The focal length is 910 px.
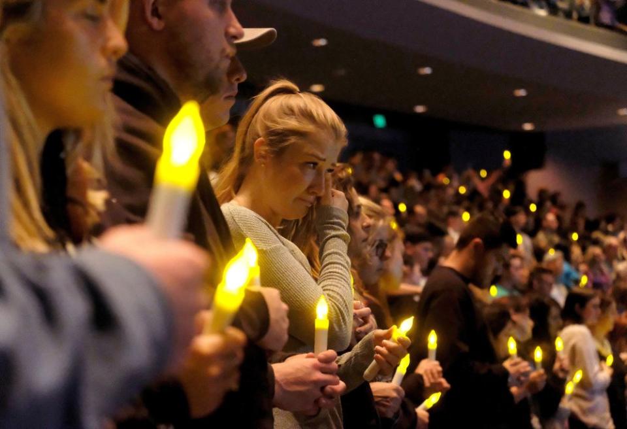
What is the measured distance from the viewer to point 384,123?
13.0 m

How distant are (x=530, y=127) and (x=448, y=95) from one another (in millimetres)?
3287

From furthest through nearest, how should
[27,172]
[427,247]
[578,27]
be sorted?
[578,27] > [427,247] > [27,172]

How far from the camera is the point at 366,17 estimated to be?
793 centimetres

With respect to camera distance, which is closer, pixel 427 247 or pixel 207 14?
pixel 207 14

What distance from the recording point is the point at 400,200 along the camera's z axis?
851cm

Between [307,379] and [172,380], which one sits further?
[307,379]

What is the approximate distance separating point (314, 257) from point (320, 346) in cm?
85

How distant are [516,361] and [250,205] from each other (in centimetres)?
216

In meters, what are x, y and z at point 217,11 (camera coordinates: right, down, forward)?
(-0.14, -0.30, 1.35)

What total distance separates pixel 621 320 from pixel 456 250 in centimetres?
286

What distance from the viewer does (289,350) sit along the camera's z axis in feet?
5.98

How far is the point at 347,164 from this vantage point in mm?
2703

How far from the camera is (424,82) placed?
429 inches

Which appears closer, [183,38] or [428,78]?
[183,38]

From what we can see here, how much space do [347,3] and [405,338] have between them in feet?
19.6

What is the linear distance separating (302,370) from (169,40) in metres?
0.55

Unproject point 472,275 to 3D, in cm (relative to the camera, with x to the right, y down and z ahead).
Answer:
(65, 25, 369)

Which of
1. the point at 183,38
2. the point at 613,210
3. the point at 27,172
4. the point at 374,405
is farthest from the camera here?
the point at 613,210

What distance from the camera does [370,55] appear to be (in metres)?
9.33

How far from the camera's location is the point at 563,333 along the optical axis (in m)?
4.97

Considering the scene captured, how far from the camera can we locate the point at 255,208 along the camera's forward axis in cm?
189

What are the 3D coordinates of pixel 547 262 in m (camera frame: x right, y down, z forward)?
(1.95, 0.40, 7.54)
